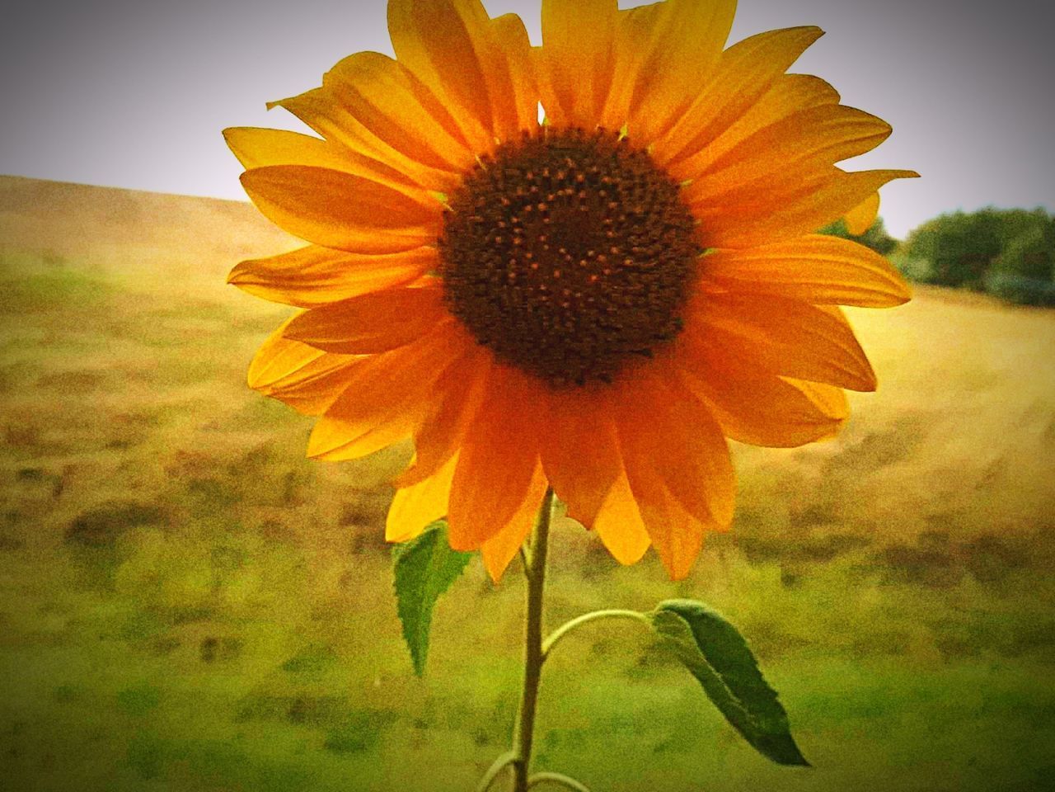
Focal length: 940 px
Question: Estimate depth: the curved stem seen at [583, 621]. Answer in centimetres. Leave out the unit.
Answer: 26.6

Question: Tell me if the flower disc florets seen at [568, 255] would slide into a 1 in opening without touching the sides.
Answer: no

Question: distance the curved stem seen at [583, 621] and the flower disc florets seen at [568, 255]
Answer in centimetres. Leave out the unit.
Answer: 10.8

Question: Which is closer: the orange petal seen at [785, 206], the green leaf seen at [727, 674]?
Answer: orange petal

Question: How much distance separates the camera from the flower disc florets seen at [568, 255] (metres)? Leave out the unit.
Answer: 0.218

